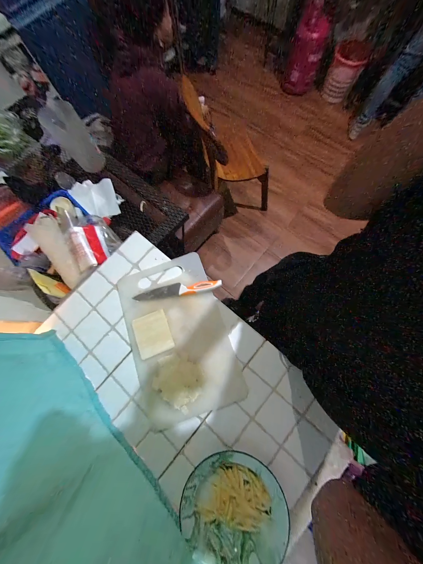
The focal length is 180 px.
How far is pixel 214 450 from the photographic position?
1.300 feet

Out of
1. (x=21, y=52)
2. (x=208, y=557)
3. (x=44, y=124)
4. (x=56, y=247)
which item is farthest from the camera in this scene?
(x=21, y=52)

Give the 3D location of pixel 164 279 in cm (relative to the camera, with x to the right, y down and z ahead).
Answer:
(-13.6, -0.8, 52.5)

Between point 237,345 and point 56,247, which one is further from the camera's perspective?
point 56,247

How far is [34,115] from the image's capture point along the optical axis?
913 mm

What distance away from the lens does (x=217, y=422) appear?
0.424 m

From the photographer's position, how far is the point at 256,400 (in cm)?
43.8

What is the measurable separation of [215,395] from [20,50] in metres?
2.044

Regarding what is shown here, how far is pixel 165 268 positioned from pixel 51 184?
0.701 m

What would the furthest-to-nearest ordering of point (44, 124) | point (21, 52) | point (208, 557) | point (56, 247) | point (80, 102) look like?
point (80, 102), point (21, 52), point (44, 124), point (56, 247), point (208, 557)

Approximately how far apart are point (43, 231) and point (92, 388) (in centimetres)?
45.0

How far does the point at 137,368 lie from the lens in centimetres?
46.2

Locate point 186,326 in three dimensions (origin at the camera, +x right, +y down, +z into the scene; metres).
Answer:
(-0.066, 0.120, 0.491)

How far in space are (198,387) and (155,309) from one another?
225 millimetres

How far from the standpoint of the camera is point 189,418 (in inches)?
17.05

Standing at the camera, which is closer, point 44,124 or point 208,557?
point 208,557

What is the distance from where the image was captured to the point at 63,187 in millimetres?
801

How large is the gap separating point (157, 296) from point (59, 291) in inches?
13.06

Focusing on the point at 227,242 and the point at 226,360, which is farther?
the point at 227,242

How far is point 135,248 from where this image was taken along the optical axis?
1.800 ft

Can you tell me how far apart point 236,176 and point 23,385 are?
1343 mm

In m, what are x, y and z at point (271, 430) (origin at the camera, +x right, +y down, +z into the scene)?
(0.139, 0.343, 0.423)

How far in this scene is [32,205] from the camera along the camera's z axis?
733 mm
